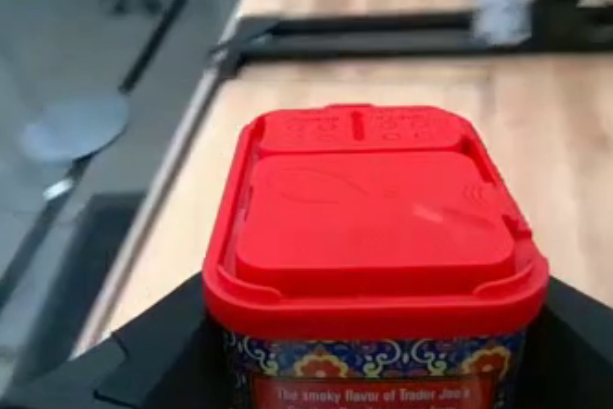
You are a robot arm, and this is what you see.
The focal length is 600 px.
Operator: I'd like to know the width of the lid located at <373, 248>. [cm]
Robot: 4.3 cm
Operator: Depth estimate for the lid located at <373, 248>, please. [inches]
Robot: 3.1 in
